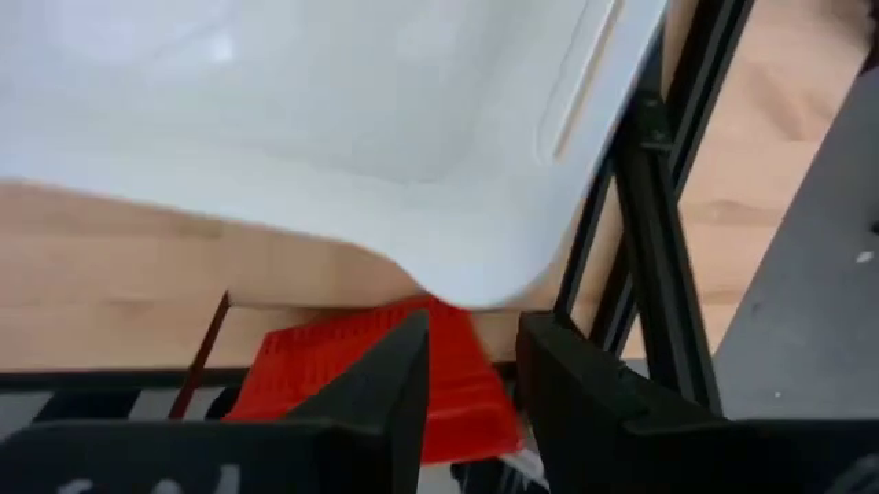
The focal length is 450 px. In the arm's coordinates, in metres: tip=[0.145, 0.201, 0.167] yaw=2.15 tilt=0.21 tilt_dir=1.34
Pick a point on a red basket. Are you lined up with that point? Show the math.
Red basket: at (306, 354)
Going straight down, the gripper lands at: (409, 132)
Error right in the image ≈ -0.068 m
Error up in the image ≈ -0.107 m
Image right, in the arm's axes = (cos(yaw), sin(yaw)) = (cos(2.15), sin(2.15)) = (-0.547, 0.837)
Image up, in the arm's axes = (-sin(yaw), cos(yaw)) = (-0.837, -0.547)
Move = error right × image right + error up × image up = -0.068 × (-0.547, 0.837) + (-0.107) × (-0.837, -0.547) = (0.127, 0.002) m
Goal = tip + move = (0.145, 0.201) + (0.127, 0.002) = (0.272, 0.203) m
Length of the move = √(0.127² + 0.002²) = 0.127 m
Lined up (within 0.02 m)? 0.127 ≥ 0.02, so no
